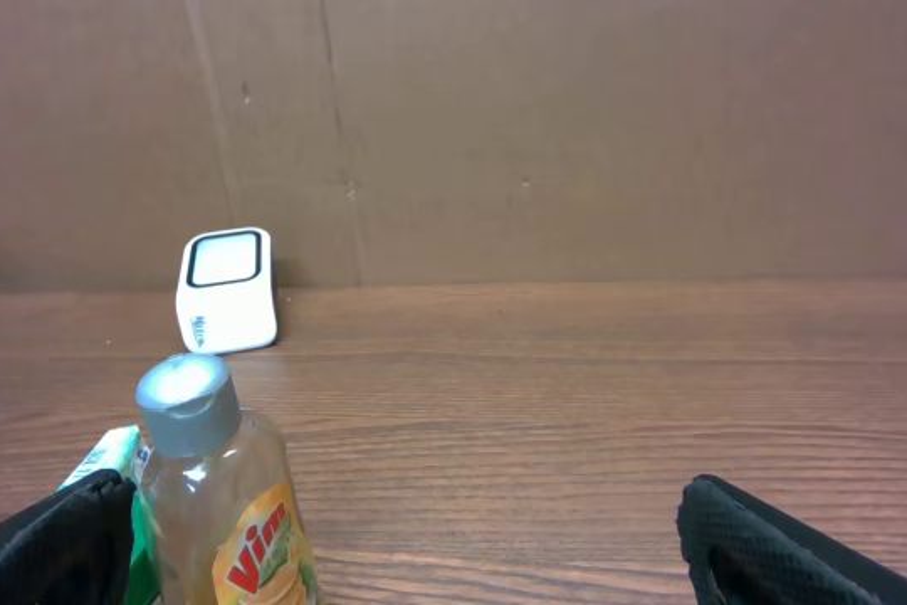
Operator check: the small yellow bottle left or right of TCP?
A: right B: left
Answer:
B
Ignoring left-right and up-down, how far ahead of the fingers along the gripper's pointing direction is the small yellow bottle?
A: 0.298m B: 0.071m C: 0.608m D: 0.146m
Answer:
B
